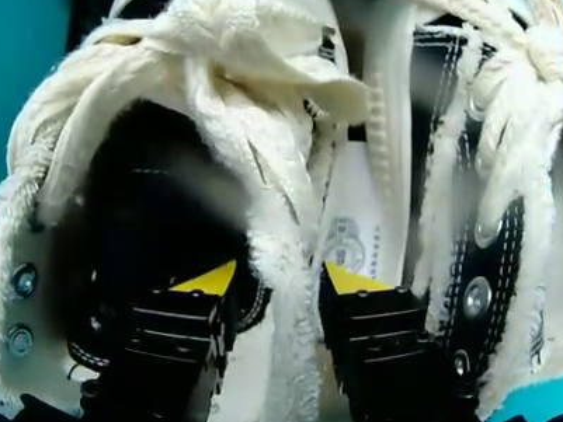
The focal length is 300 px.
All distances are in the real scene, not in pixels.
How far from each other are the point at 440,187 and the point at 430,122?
2.1 cm

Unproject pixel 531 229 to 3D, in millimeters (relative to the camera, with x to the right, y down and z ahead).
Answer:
(51, 7, 46)

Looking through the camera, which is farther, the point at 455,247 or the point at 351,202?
the point at 351,202

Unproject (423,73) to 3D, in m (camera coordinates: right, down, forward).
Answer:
(0.047, -0.043, 0.082)

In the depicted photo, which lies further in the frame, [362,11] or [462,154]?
[362,11]

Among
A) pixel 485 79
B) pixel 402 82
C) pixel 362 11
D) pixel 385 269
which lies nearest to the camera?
pixel 485 79

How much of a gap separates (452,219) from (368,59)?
8.0cm

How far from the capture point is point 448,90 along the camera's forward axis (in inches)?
2.92

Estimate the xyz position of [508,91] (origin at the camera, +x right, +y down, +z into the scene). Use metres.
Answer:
(0.060, -0.028, 0.057)

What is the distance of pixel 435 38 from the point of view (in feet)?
0.25

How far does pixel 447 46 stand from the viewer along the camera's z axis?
0.07 meters

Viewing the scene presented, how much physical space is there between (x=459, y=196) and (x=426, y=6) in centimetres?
6.7

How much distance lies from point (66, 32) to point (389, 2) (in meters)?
0.14

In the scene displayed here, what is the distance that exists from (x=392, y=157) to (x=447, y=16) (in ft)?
0.18

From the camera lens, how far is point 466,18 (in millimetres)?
67

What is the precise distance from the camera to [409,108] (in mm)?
91

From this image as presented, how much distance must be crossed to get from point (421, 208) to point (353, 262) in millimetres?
63

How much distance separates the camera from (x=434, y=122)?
0.266ft

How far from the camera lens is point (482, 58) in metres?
0.06

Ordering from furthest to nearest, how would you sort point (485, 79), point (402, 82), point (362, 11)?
point (362, 11)
point (402, 82)
point (485, 79)

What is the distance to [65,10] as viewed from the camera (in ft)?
0.25

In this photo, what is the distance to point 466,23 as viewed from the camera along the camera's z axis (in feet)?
0.22

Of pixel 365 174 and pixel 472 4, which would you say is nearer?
pixel 472 4
